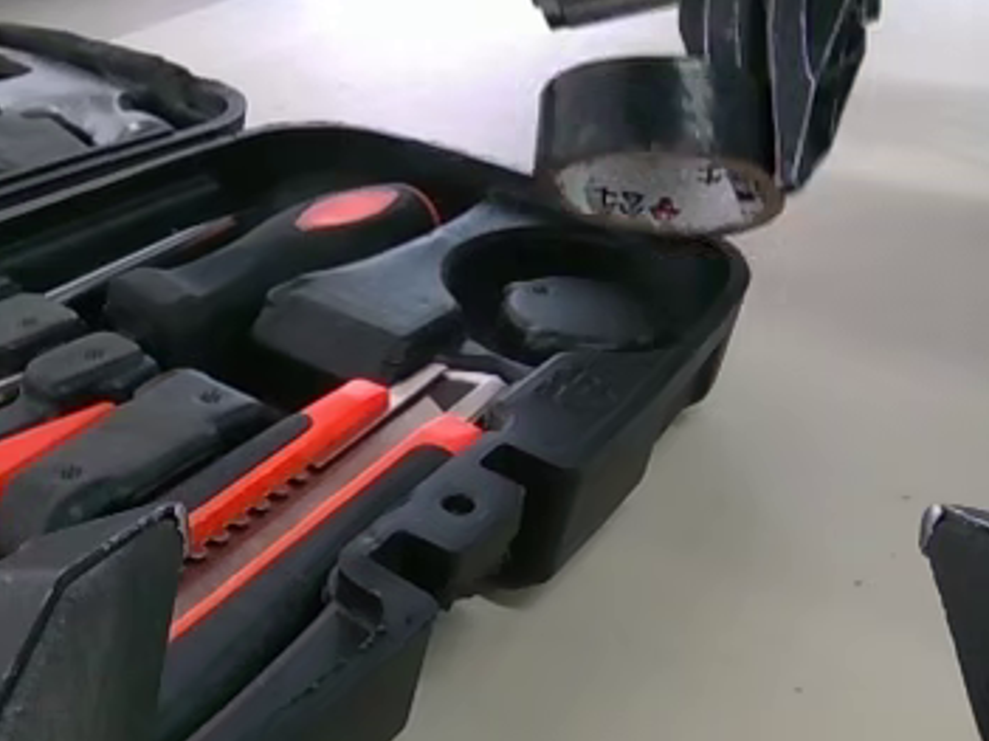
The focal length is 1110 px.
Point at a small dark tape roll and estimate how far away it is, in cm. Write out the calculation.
Location: (655, 145)
Edge pixels: (536, 145), (753, 145)
Span in pixels = 753 - 536 = 217 px
Real span ≈ 4.1 cm
Distance = focal length · real span / span in pixels = 1110 · 4.1 / 217 = 21.0 cm
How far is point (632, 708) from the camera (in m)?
0.16
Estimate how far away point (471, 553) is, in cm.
15.1
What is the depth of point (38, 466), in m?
0.17
